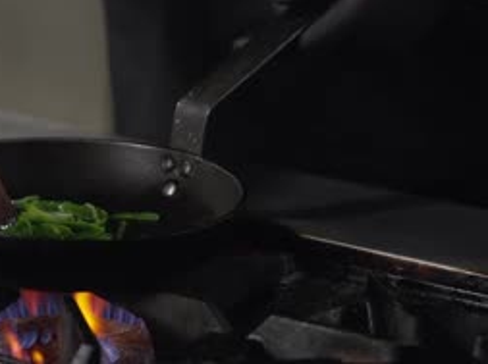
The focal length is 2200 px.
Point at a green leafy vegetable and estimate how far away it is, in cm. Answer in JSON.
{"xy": [70, 220], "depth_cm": 153.3}
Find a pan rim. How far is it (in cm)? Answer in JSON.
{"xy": [60, 241], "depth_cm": 140.6}
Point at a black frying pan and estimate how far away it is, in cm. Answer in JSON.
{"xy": [107, 187], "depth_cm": 164.5}
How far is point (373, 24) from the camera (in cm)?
179.4
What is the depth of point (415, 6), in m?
1.815
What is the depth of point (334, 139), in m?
2.056
